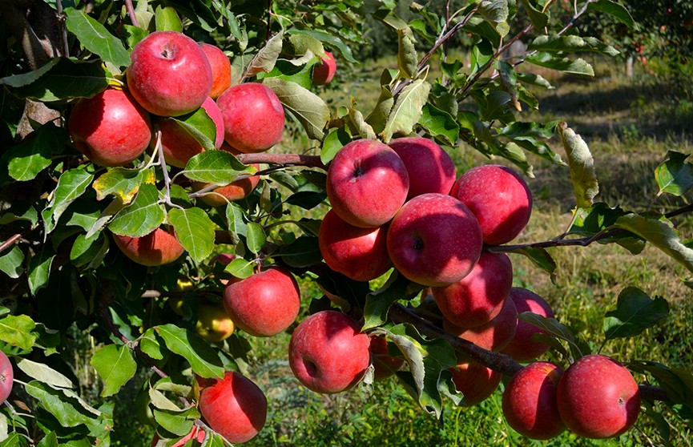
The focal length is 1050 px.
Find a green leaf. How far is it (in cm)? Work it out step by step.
Location: (580, 167)
Endpoints: (564, 122), (590, 205)
Size in the image = √((590 - 564)² + (205 - 122)²) = 87 px
True size ≈ 7.6 cm
Depth = focal length · true size / size in the image = 1050 · 7.6 / 87 = 91.7 cm
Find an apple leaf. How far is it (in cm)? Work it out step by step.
Location: (634, 314)
Endpoints: (604, 328), (665, 300)
Size in the image = √((665 - 604)² + (328 - 300)²) = 67 px
True size ≈ 6.5 cm
Depth = focal length · true size / size in the image = 1050 · 6.5 / 67 = 101.9 cm
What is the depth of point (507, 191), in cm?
93.4
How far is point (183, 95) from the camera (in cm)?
90.6
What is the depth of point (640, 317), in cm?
100.2
